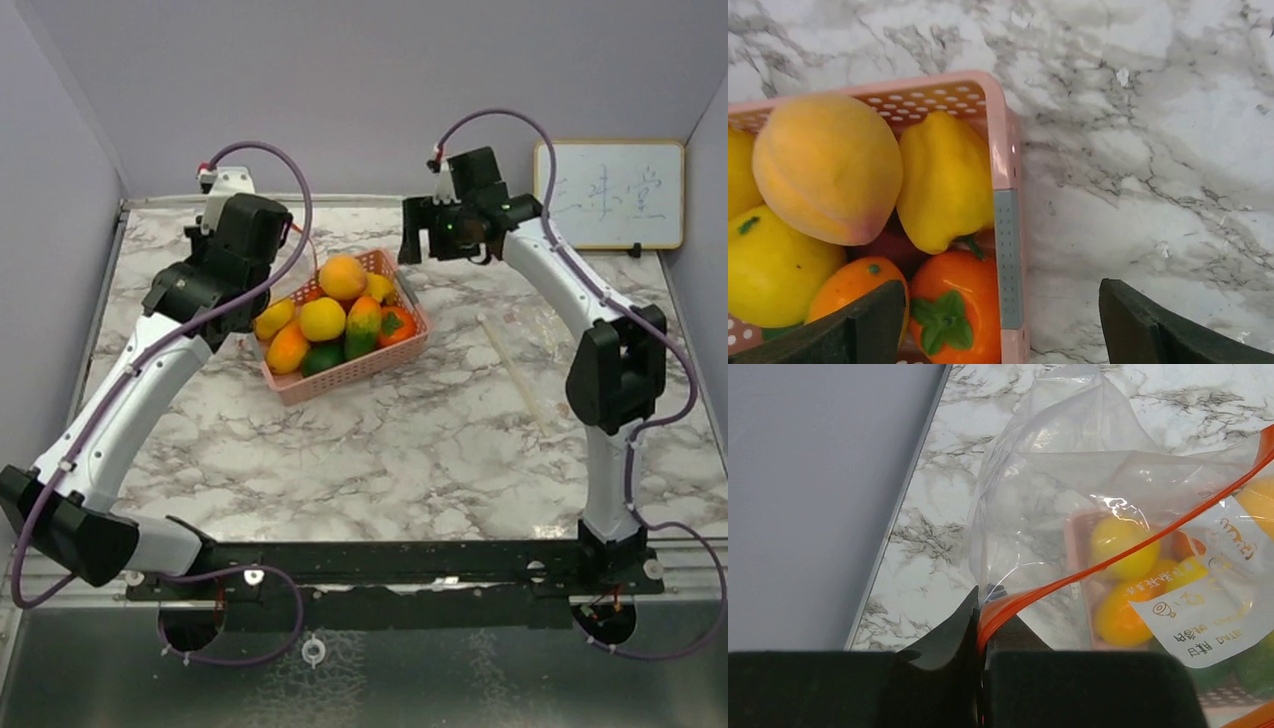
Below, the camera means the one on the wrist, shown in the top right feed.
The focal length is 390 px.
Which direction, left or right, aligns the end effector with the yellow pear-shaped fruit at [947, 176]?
left
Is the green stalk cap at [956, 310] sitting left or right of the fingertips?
left
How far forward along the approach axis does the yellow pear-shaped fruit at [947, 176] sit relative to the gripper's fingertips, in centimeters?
9.8
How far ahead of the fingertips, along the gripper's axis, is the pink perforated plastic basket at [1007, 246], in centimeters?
5.3
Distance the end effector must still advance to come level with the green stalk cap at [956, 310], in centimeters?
4.5
